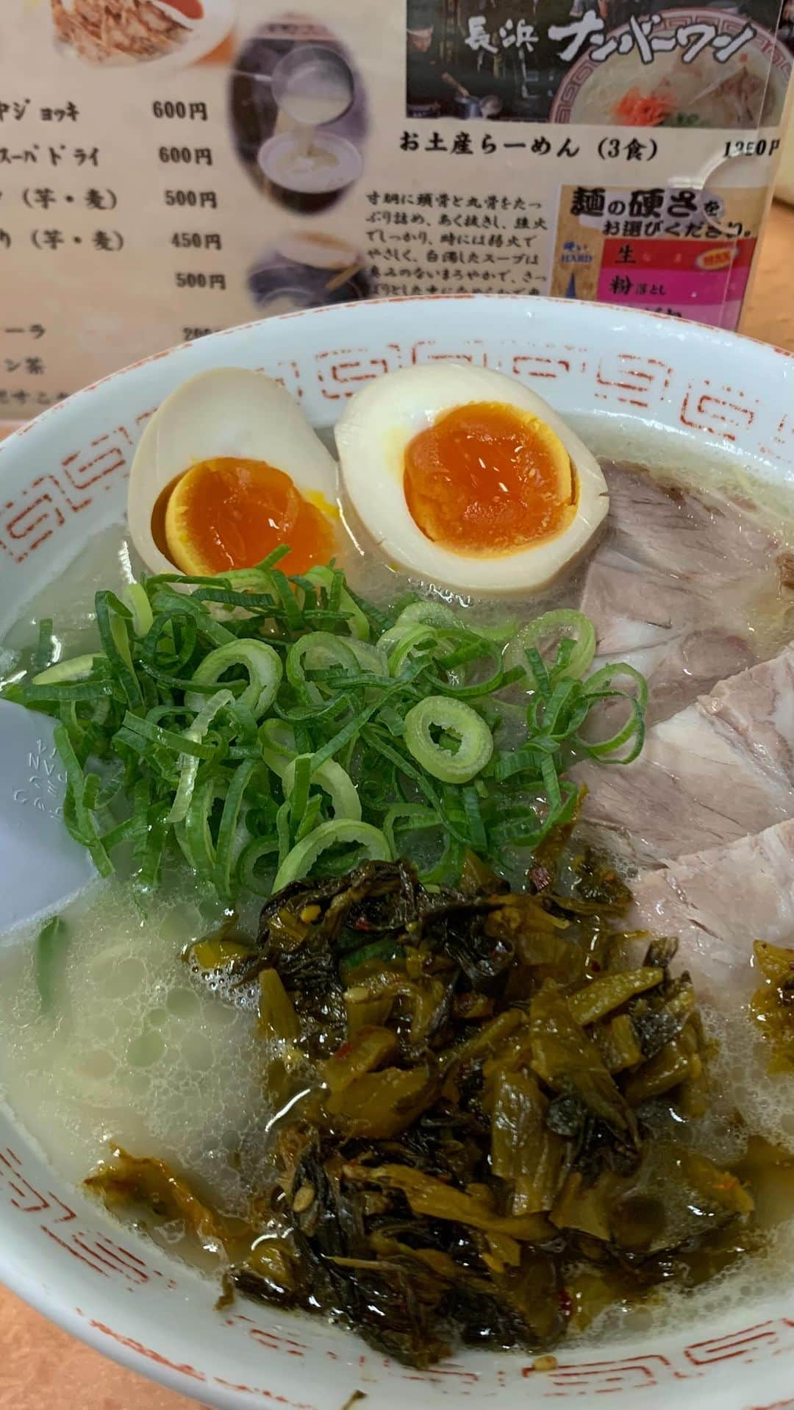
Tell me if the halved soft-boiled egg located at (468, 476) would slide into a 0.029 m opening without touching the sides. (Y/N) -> N
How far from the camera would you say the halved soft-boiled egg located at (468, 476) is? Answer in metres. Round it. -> 0.23
